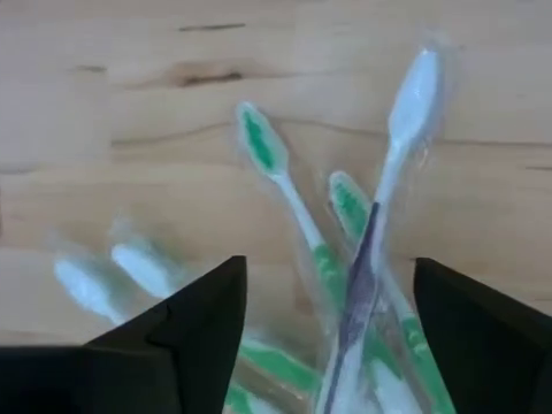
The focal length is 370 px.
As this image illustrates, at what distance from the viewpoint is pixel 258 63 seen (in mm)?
158

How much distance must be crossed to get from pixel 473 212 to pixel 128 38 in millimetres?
168

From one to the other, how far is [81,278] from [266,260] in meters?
0.099

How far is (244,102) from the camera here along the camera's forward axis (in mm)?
162

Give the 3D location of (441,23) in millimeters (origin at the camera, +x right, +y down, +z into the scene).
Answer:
(63, -70, 139)

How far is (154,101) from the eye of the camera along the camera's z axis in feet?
0.566

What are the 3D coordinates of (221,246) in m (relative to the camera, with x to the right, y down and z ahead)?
(-0.025, 0.018, 0.173)

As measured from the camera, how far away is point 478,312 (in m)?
0.070

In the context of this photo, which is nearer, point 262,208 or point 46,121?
point 262,208

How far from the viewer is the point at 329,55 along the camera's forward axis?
0.151 metres

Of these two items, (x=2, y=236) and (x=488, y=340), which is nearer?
(x=488, y=340)

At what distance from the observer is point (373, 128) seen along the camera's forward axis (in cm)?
15.0

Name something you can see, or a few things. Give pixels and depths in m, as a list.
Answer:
- toothbrushes (365, 265): 0.158 m

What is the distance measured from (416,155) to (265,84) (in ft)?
0.229

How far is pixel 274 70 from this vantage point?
15.7 cm

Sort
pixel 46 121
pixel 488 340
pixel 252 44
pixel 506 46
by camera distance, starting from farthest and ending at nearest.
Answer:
pixel 46 121 > pixel 252 44 > pixel 506 46 > pixel 488 340

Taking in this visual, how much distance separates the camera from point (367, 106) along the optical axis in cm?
15.0

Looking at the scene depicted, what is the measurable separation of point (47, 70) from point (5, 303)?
0.416ft
